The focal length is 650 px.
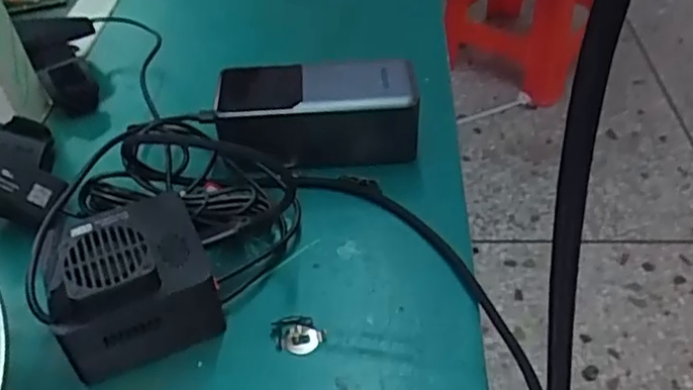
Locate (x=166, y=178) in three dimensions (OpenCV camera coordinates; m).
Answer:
(-0.111, -0.010, 0.400)

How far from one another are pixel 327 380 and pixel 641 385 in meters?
1.000

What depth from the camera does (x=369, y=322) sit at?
342 mm

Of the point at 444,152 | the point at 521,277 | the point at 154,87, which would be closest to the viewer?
the point at 444,152

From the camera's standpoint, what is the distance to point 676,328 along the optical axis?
121.1 centimetres

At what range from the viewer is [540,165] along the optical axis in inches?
61.56

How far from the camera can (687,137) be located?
157.2 centimetres

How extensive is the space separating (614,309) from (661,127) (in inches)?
22.60

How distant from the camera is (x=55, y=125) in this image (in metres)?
0.482

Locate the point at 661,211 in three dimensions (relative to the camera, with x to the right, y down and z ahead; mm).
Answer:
(698, 37, 1438)

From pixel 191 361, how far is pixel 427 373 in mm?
120

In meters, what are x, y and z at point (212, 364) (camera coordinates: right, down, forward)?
(-0.068, 0.086, 0.331)

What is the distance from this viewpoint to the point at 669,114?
1.617 metres

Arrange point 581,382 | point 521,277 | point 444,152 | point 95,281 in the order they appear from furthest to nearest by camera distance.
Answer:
point 521,277
point 581,382
point 444,152
point 95,281

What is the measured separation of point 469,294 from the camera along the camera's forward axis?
351 millimetres

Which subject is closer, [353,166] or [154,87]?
[353,166]

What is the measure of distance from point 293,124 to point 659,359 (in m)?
1.019

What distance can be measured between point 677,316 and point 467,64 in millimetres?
967

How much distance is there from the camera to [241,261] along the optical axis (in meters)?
0.384

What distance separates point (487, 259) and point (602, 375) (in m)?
0.334

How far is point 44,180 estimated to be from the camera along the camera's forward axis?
388 mm

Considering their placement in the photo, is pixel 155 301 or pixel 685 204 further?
pixel 685 204
